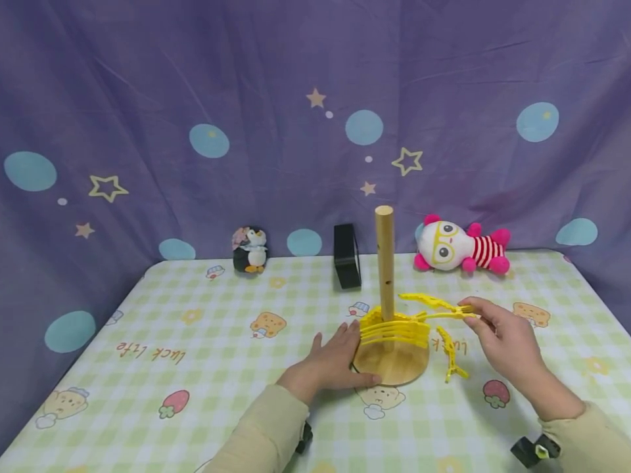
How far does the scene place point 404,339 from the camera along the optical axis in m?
0.485

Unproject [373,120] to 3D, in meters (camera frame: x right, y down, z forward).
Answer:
(0.110, -0.242, 0.579)

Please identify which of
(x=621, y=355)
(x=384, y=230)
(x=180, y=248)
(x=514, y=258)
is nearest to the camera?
(x=384, y=230)

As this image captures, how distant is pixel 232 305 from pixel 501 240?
591 millimetres

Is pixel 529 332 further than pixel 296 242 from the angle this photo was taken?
No

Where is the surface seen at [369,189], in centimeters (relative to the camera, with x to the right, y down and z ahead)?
(11.9, -11.6, 68.3)

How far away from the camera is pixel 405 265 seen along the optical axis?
70.9 centimetres

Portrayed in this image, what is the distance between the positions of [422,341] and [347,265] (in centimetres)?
21.2

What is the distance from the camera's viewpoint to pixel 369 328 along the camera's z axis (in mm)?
467

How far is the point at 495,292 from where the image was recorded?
2.009 feet

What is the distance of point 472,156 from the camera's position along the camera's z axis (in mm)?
609

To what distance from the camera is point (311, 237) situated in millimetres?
765

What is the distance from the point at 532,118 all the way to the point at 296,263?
58.5 cm

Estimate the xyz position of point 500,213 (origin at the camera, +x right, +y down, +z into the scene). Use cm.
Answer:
(41.4, -5.8, 65.4)

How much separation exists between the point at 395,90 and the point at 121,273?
28.97 inches

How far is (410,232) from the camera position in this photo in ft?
2.420

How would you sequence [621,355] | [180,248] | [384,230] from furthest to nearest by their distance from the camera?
1. [180,248]
2. [621,355]
3. [384,230]

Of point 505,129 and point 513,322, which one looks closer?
point 513,322

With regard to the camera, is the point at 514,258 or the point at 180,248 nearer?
the point at 514,258

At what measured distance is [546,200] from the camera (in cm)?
59.5

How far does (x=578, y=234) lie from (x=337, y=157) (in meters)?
0.548

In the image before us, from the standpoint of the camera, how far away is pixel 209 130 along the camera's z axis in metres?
0.632

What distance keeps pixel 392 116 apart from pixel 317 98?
14.1 cm
